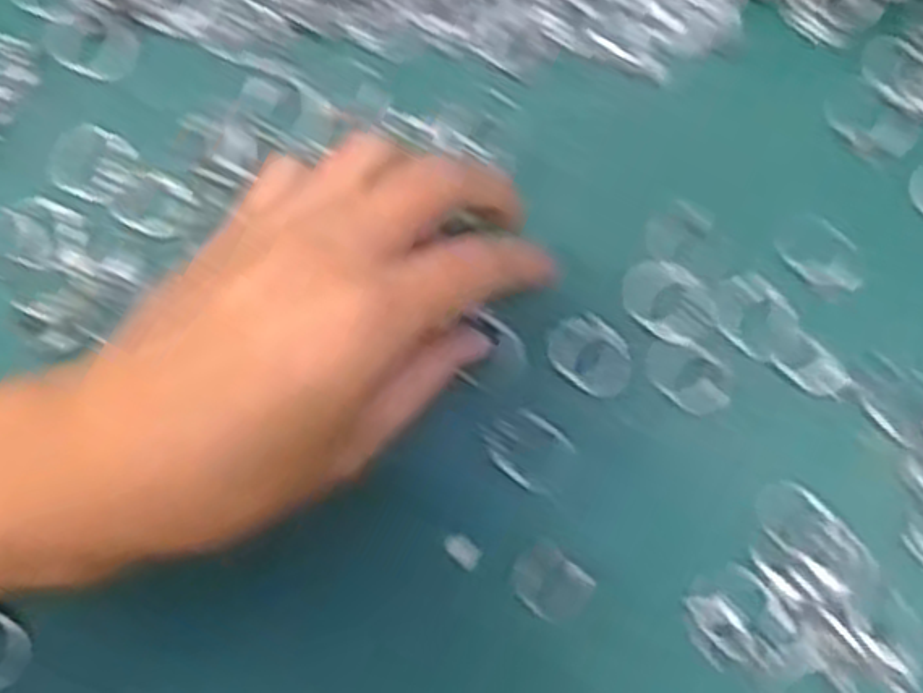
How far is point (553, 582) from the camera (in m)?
0.340
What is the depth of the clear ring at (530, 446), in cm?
35.1
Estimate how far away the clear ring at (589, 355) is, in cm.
36.0
